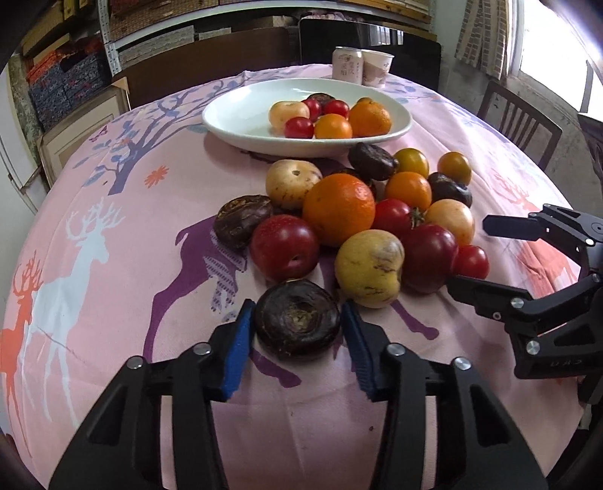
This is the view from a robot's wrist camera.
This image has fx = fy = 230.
the paper cup at (377, 68) distance from lens - 35.4cm
the pink deer-print tablecloth at (112, 286) distance from lens - 13.4cm
measured depth of the drink can at (347, 63) - 34.4cm
the point at (447, 212) depth - 13.5cm
the point at (233, 417) range from camera - 9.1cm
direct distance the drink can at (347, 63)–the pink deer-print tablecloth at (112, 286) - 50.6cm
